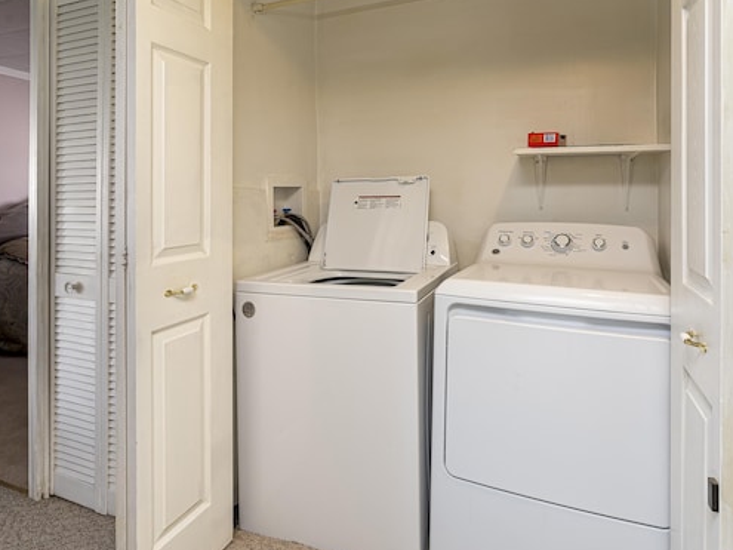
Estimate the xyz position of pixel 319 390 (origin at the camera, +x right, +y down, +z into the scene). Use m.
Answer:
(-0.16, 0.40, 1.76)

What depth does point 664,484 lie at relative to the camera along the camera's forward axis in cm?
129

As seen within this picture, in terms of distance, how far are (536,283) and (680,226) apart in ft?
1.50

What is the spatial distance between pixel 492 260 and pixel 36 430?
1961 mm

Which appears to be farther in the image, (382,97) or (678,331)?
(382,97)

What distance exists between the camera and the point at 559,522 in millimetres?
1410

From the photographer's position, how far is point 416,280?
1.82m

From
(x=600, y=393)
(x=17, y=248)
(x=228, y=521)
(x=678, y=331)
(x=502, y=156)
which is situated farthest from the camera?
(x=17, y=248)

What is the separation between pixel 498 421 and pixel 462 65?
1621 mm

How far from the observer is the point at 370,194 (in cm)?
234

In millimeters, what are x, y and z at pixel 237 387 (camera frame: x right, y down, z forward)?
(-469, 413, 1898)

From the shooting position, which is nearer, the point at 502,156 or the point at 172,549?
the point at 172,549

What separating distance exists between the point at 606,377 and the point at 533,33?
5.15 ft

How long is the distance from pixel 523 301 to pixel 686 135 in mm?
570

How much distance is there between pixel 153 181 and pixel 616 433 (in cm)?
144

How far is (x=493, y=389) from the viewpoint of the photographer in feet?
4.89

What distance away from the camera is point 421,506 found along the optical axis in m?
1.66

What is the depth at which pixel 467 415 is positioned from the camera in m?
1.54

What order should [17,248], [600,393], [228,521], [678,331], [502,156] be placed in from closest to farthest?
[678,331]
[600,393]
[228,521]
[502,156]
[17,248]

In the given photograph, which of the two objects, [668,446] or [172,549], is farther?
[172,549]

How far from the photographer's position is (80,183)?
2.04 meters

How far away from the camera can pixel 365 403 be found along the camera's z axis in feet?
5.58

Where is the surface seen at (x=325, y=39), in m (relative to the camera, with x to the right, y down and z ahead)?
(-0.20, -1.18, 2.62)
